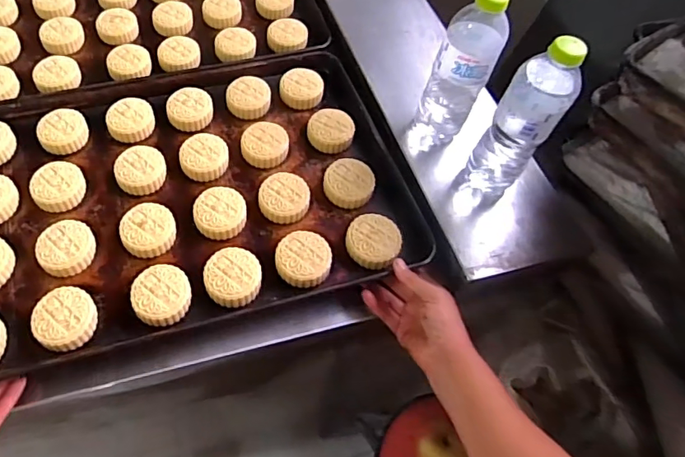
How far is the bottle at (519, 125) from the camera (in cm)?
58.5
